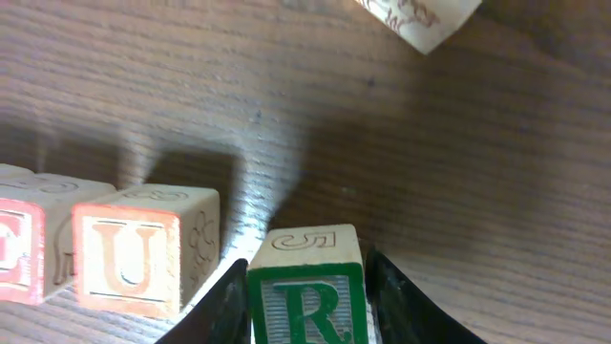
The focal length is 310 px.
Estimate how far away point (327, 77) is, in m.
0.100
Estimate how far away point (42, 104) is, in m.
0.111
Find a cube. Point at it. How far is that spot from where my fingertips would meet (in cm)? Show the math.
Where the fingertips would meet: pixel (301, 284), depth ~ 9.5 cm
Cube: pixel (306, 281), depth ~ 7.6 cm
Ahead = object depth - fingertip depth = 7.6 - 9.5 = -1.9 cm
Right of the fingertips ~ 0.1 cm
Down from the fingertips ~ -0.8 cm
Straight-line distance = sqrt(ahead**2 + right**2 + down**2) = sqrt((-1.9)**2 + 0.1**2 + (-0.8)**2) = 2.1 cm
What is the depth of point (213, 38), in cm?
10.2
